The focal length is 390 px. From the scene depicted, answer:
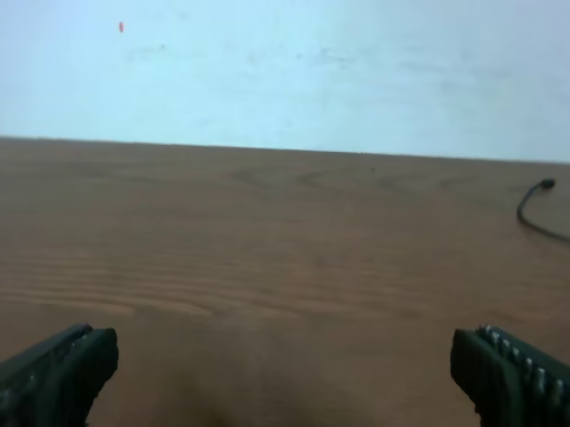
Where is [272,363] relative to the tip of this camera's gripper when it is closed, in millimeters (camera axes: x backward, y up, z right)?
(-189, -77, -9)

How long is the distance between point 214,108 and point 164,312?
0.359 meters

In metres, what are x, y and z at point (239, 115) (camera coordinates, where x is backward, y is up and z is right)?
(-0.593, 0.150, -0.070)

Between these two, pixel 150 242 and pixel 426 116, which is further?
pixel 426 116

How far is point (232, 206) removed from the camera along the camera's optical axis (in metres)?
0.468

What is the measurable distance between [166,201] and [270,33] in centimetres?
27.3

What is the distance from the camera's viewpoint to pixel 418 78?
22.59 inches

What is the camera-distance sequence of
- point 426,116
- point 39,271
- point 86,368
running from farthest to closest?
point 426,116, point 39,271, point 86,368

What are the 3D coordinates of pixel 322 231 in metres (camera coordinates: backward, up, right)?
(-0.433, -0.021, 0.042)

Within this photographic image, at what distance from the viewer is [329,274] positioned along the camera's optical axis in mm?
372

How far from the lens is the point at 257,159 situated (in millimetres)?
586

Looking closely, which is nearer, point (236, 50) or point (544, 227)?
point (544, 227)

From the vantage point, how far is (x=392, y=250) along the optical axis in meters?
0.410

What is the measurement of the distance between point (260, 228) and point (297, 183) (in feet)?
0.399

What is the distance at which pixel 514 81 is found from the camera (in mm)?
580

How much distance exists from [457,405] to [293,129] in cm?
44.6

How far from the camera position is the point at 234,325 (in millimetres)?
312

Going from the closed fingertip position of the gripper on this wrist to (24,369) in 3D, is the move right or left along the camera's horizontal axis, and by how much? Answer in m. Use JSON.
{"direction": "left", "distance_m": 0.047}

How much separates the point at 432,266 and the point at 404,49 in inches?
13.11

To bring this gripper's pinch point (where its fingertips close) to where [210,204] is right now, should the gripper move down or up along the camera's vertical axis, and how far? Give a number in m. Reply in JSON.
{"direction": "up", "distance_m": 0.045}

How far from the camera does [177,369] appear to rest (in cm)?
27.6

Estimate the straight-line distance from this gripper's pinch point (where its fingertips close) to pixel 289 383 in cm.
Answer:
19.6

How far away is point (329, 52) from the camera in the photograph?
21.68 inches

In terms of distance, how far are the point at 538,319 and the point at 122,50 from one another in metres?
0.591

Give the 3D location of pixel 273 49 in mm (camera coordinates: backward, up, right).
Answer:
(-545, 233, -16)

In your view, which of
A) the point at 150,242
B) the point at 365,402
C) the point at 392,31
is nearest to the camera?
the point at 365,402

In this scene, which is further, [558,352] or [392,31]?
[392,31]
